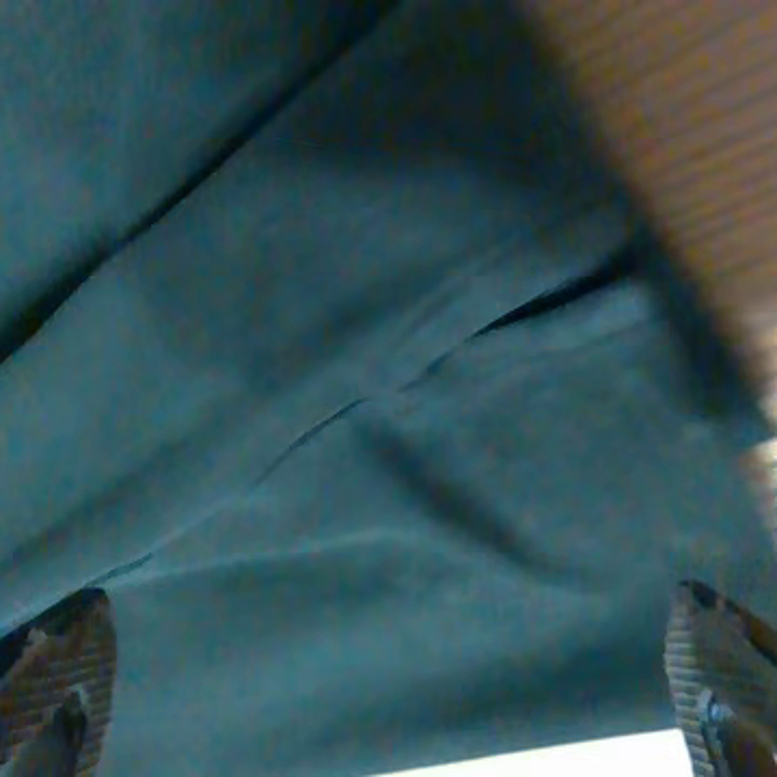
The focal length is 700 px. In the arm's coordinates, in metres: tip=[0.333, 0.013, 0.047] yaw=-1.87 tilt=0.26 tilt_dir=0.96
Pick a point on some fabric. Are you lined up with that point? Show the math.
Fabric: pixel (346, 430)
Where the gripper would land: (455, 458)
Offset right in the picture ≈ -0.024 m
Offset up in the picture ≈ 0.004 m
Picture right, in the arm's axes = (cos(yaw), sin(yaw)) = (cos(-1.87), sin(-1.87)) = (-0.295, -0.956)
Picture up, in the arm's axes = (-sin(yaw), cos(yaw)) = (0.956, -0.295)
Move = offset right × picture right + offset up × picture up = -0.024 × (-0.295, -0.956) + 0.004 × (0.956, -0.295) = (0.011, 0.022) m
New position = tip + move = (0.333, 0.013) + (0.011, 0.022) = (0.344, 0.035) m
Distance to move = √(0.011² + 0.022²) = 0.025 m
Lined up (within 0.02 m)? 0.025 ≥ 0.02, so no
